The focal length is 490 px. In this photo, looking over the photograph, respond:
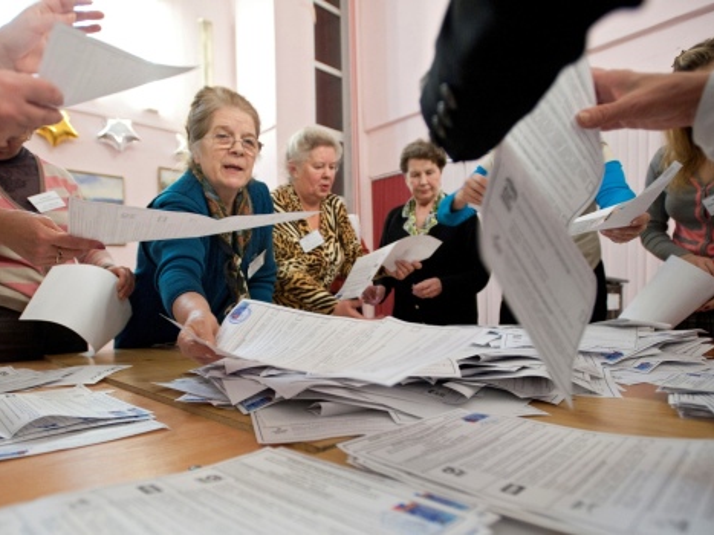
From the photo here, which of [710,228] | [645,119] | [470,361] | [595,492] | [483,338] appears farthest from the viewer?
[710,228]

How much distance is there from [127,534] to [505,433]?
35 centimetres

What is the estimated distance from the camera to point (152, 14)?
166 inches

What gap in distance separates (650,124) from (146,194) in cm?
435

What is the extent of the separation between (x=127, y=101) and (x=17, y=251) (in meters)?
3.81

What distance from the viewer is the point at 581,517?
12.8 inches

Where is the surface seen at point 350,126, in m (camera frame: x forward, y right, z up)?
(5.37, -0.08, 1.55)

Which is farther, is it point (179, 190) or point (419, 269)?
point (419, 269)

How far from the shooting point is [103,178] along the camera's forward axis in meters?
3.94

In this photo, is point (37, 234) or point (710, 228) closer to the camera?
point (37, 234)

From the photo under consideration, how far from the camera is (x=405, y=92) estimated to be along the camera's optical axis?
16.2ft

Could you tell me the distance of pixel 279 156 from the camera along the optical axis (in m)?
4.33

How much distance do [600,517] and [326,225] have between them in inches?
65.2

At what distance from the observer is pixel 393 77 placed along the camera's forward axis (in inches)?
199

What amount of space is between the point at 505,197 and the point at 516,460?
22cm

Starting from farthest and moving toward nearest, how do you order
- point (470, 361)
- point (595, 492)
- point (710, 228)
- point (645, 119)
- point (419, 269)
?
point (419, 269) > point (710, 228) > point (470, 361) > point (645, 119) > point (595, 492)

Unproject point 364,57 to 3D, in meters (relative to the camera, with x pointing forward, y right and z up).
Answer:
(5.34, 0.07, 2.28)

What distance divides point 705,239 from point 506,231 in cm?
145

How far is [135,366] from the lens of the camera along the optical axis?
989 mm

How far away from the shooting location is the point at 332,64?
5.33m

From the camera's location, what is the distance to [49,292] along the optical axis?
1.04 metres

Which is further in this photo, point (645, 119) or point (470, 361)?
point (470, 361)

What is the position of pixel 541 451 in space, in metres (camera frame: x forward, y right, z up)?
(0.44, 0.16, -0.16)
